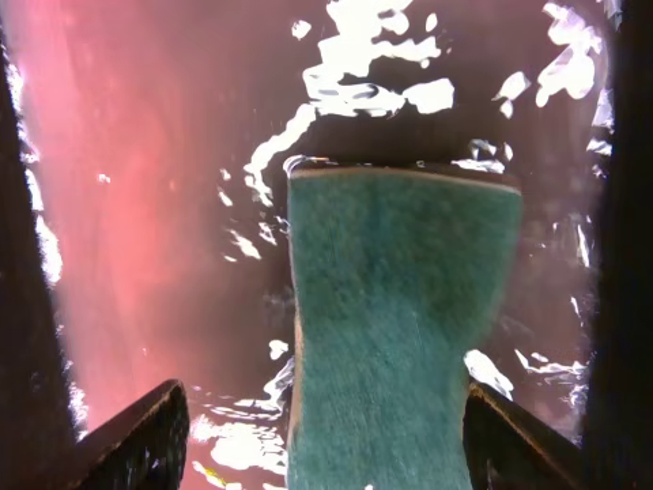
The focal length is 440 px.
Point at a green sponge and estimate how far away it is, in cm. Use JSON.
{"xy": [404, 232], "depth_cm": 11.4}
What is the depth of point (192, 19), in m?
0.123
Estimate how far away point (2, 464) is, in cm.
13.1
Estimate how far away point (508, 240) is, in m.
0.124
